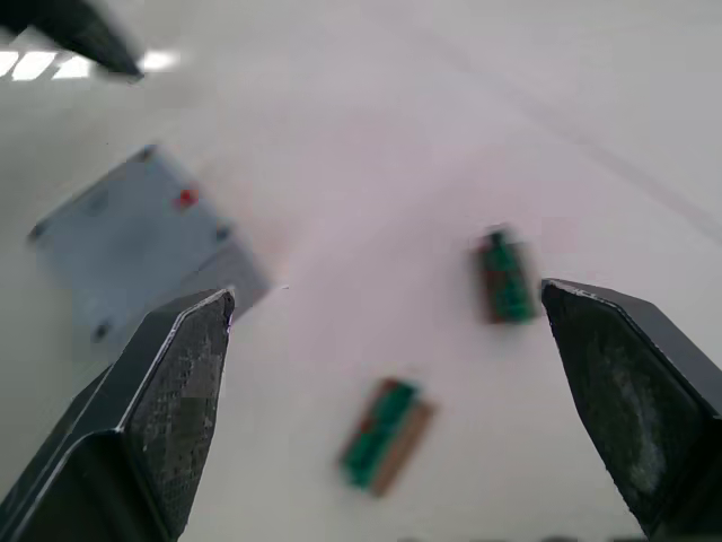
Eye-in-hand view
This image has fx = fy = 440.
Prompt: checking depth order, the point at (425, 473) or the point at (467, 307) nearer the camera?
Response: the point at (425, 473)

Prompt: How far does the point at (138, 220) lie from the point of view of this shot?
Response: 20.6 cm

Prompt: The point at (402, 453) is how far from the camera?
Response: 18.2 cm

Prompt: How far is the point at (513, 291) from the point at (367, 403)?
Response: 8.4 cm

